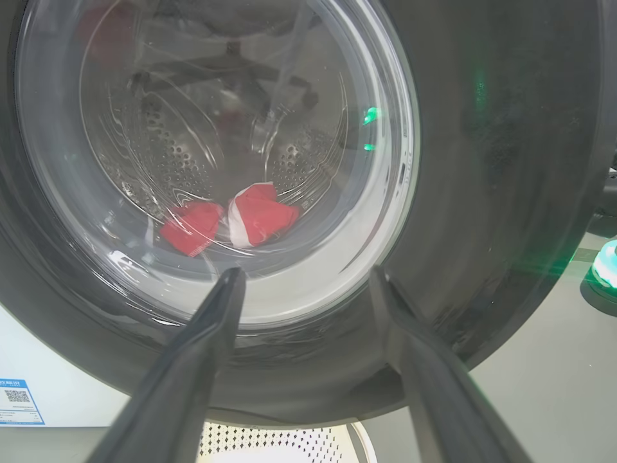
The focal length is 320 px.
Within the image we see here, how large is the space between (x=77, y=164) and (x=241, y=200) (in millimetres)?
179

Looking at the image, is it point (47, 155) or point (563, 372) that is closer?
point (47, 155)

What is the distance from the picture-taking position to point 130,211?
1.160ft

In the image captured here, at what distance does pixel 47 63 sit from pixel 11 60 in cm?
2.6

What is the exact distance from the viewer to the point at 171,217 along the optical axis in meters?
0.382

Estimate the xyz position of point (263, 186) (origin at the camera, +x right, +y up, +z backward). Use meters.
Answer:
(-0.057, 0.057, -0.407)

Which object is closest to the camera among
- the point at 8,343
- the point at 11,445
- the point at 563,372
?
the point at 8,343

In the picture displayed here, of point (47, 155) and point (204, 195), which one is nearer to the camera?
point (47, 155)

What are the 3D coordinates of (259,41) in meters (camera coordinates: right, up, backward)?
(-0.045, 0.174, -0.290)

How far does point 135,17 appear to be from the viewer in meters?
0.266

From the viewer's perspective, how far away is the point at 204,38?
290 millimetres

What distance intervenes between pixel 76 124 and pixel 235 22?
176mm

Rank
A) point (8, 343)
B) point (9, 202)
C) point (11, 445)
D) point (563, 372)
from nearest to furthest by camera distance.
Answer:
point (9, 202) → point (8, 343) → point (11, 445) → point (563, 372)

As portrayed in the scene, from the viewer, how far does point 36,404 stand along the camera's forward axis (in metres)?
0.402

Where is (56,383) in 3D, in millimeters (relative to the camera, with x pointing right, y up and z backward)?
(-333, -201, -389)

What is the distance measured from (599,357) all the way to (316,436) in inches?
37.70

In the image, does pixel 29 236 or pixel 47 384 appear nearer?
pixel 29 236

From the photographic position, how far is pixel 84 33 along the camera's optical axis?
0.837 feet

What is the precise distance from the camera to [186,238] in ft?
1.241

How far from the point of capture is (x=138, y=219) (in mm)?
358

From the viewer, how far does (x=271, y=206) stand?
16.00 inches

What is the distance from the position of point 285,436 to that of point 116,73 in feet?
1.777
